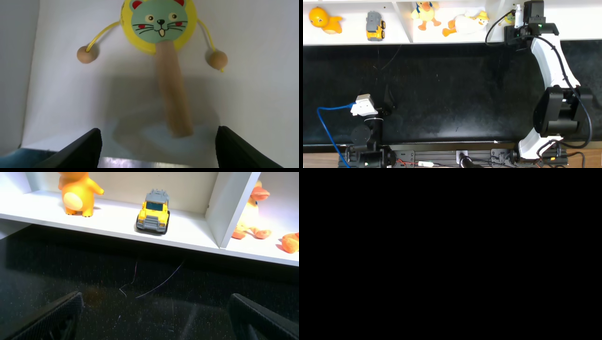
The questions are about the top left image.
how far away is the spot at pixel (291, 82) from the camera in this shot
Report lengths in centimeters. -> Around 10.8cm.
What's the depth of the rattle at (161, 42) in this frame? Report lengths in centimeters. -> Around 9.7cm.
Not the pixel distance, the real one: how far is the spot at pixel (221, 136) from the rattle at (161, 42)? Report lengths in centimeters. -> 6.8cm or so.
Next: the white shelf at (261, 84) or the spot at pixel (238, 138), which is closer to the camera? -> Should be the spot at pixel (238, 138).
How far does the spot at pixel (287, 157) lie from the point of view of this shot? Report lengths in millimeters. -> It's about 105mm away.
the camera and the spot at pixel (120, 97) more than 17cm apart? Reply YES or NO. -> NO.
